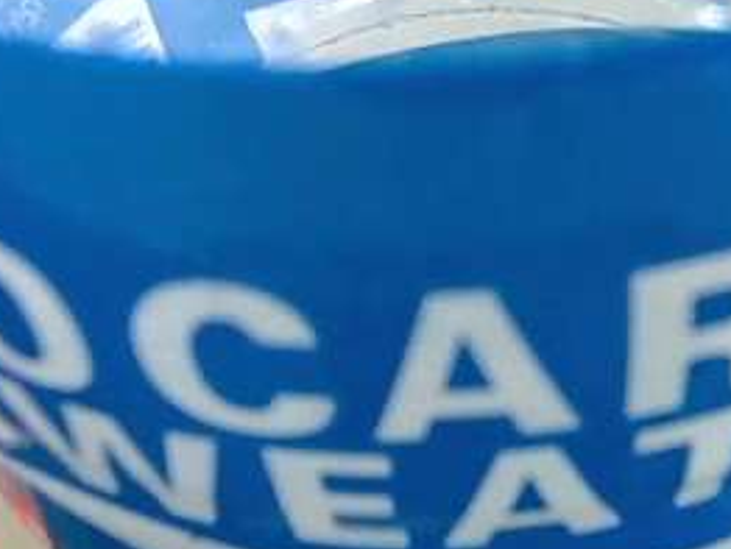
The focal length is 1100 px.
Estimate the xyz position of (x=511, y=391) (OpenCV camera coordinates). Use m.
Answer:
(0.006, 0.005, 0.047)

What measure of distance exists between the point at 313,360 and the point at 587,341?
0.038 ft

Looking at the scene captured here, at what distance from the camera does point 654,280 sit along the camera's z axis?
0.045 meters

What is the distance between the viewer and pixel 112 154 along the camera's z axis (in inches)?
1.76

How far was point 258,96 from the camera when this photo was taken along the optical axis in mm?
42

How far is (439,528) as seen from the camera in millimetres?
54

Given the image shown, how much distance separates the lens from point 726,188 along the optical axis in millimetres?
43

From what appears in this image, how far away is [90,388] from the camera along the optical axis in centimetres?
5.2

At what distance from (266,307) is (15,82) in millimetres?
13

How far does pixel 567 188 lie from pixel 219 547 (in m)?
0.028

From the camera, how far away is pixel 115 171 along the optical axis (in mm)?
45

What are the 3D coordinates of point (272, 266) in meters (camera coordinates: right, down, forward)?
(-0.004, 0.000, 0.045)

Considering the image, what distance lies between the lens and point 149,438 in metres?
0.053

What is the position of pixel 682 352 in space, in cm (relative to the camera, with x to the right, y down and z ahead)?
(1.4, 0.3, 4.7)

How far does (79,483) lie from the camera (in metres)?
0.059
